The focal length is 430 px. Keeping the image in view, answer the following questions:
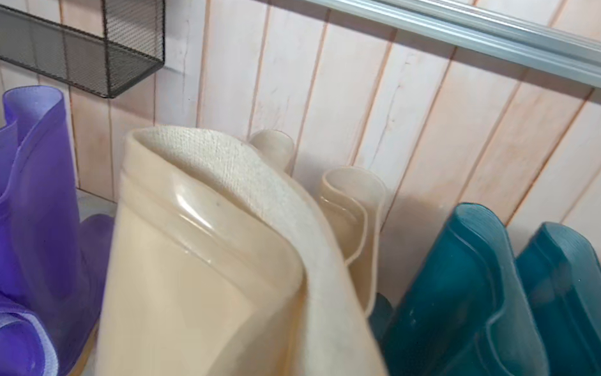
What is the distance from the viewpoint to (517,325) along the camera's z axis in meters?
0.298

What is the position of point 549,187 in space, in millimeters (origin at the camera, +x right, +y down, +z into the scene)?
(286, 1, 512)

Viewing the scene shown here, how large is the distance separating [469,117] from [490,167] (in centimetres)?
6.3

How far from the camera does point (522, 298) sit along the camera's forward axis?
0.316 m

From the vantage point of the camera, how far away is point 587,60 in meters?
0.426

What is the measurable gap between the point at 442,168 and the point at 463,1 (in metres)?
0.175

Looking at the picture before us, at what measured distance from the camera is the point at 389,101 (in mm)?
526

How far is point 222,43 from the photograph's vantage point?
55.1 centimetres

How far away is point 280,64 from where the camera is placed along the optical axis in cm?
54.7

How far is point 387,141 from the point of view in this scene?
1.794 feet

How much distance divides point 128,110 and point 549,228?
0.555 m

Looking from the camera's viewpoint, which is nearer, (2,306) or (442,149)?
(2,306)

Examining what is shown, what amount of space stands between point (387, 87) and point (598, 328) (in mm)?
313

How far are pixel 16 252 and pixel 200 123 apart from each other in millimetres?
340

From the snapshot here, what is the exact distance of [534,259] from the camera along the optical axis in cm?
37.6

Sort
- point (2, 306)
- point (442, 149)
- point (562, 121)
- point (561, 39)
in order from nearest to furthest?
point (2, 306), point (561, 39), point (562, 121), point (442, 149)

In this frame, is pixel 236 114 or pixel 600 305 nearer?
pixel 600 305

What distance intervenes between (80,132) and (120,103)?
107 mm

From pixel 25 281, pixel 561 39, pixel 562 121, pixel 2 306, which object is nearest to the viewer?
pixel 2 306

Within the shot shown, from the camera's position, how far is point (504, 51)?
43.8cm

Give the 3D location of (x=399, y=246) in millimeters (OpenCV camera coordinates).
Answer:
(136, 78, 603)

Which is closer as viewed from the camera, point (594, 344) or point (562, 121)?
point (594, 344)

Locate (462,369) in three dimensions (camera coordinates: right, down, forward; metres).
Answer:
(0.116, 0.122, 0.307)
